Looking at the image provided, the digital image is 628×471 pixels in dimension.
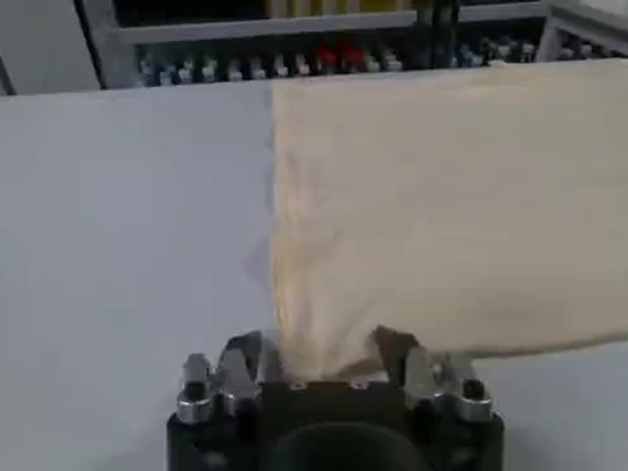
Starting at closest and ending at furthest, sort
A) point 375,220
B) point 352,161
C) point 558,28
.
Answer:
point 375,220 → point 352,161 → point 558,28

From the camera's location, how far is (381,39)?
1476 millimetres

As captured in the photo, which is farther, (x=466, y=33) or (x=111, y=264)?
(x=466, y=33)

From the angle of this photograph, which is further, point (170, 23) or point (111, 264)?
point (170, 23)

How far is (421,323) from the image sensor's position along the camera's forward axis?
0.814ft

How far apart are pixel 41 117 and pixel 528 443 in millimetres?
582

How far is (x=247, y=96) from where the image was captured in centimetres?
54.4

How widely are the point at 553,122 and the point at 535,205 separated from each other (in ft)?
0.590

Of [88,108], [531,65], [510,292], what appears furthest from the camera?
[531,65]

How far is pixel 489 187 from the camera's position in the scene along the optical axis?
364mm

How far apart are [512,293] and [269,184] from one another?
0.684 feet

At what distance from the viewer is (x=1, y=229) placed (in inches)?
12.64

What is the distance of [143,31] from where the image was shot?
3.845 feet

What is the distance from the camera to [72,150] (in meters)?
0.428

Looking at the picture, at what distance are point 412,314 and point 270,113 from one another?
1.076 feet

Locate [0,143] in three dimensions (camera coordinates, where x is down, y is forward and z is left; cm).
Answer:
(-10.0, 44.5, 34.3)

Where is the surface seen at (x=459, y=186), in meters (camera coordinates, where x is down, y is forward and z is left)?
(-0.042, 0.366, -0.124)

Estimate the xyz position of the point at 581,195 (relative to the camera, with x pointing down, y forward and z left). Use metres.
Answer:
(-0.033, 0.354, -0.218)

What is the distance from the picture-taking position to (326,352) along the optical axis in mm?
231

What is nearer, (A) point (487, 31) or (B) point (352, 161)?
(B) point (352, 161)

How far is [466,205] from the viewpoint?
1.126ft

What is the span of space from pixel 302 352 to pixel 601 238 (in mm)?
233

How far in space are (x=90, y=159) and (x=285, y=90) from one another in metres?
0.263
